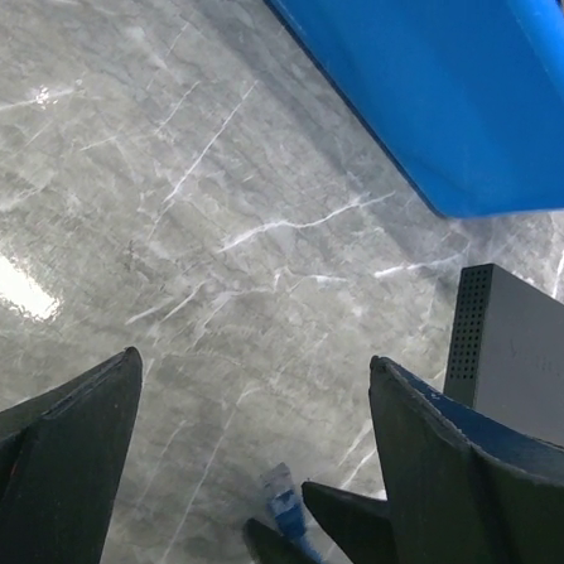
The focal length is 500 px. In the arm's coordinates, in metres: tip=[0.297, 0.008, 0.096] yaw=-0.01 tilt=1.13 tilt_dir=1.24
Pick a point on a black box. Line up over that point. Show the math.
Black box: pixel (529, 360)
Going straight down, the gripper lands at: (154, 367)
Offset right in the picture ≈ 0.249 m
Offset up in the picture ≈ 0.011 m
Picture right, in the arm's axes = (cos(yaw), sin(yaw)) = (cos(-0.01), sin(-0.01)) = (1.000, -0.010)
Picture up, in the arm's axes = (-sin(yaw), cos(yaw)) = (0.010, 1.000)
Move = offset right · picture right + offset up · picture up = 0.249 · (1.000, -0.010) + 0.011 · (0.010, 1.000) = (0.249, 0.009) m
Goal = tip + move = (0.297, 0.008) + (0.249, 0.009) = (0.546, 0.017) m
Distance to move = √(0.249² + 0.009²) = 0.249 m
Lined up to begin with (within 0.02 m)? 0.249 ≥ 0.02, so no
